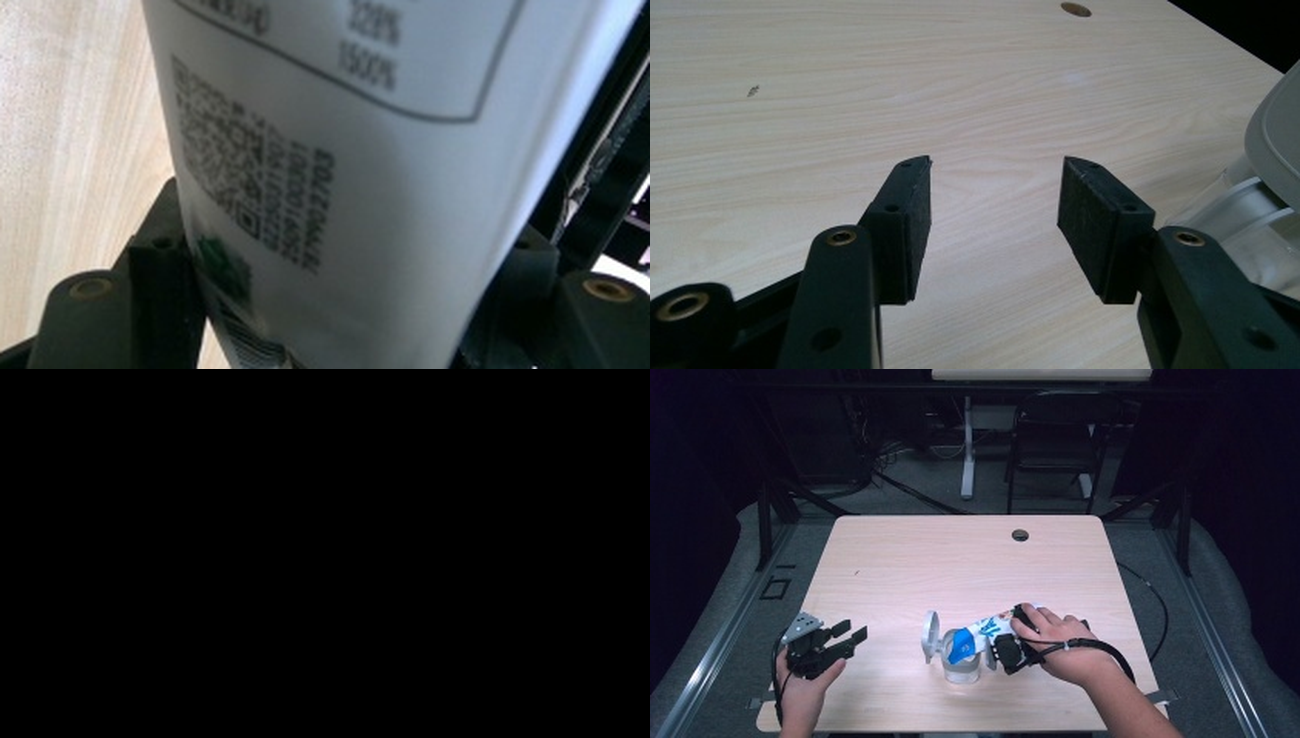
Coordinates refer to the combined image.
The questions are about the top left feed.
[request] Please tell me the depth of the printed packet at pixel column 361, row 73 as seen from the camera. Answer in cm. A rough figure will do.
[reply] 5
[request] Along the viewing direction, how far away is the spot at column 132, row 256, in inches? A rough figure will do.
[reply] 3
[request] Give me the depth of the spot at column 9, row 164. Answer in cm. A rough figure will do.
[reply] 18
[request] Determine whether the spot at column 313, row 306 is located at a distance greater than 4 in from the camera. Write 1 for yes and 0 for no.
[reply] 0
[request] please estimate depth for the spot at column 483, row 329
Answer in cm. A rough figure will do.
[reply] 8
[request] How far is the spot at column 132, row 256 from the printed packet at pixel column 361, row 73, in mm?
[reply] 50
